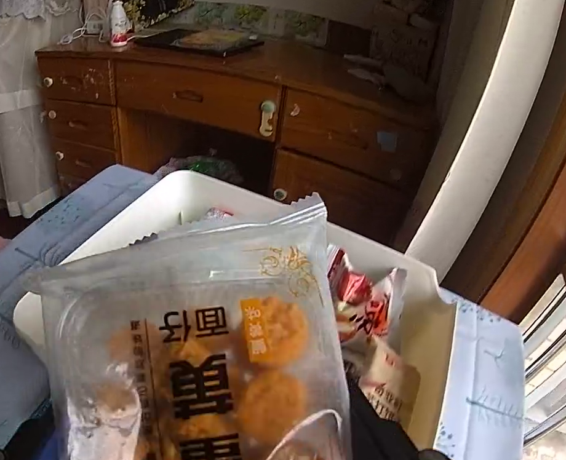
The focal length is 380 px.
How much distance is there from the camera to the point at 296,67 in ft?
2.928

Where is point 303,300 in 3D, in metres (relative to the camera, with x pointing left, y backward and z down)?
(-0.006, -0.103, 0.019)

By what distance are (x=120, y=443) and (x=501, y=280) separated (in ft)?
2.121

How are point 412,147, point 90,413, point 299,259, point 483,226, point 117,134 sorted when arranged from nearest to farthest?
point 90,413
point 299,259
point 483,226
point 412,147
point 117,134

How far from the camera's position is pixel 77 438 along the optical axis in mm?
77

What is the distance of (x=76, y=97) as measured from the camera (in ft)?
3.252

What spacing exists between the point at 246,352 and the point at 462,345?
14.82 inches

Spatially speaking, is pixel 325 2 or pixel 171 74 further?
pixel 325 2

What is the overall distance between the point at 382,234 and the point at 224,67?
1.803 feet

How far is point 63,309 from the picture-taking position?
0.307 ft

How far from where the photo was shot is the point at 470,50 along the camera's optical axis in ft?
1.699

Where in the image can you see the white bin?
[99, 245]

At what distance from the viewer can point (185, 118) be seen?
0.931 m

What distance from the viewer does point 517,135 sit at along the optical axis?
1.660 feet

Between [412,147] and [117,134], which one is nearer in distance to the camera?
[412,147]

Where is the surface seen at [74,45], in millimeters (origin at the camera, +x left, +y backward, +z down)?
(607, -946, -606)

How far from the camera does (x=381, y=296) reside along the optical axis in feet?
1.041

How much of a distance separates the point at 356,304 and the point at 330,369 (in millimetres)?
223
